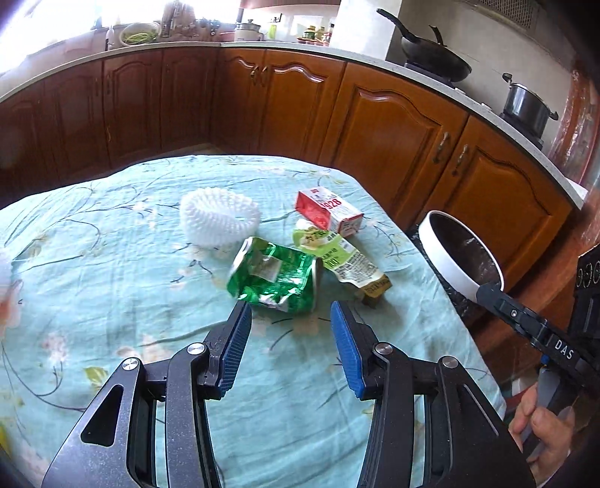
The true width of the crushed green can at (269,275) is 7.2cm.
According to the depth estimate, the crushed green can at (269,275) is 20.8cm from the camera.
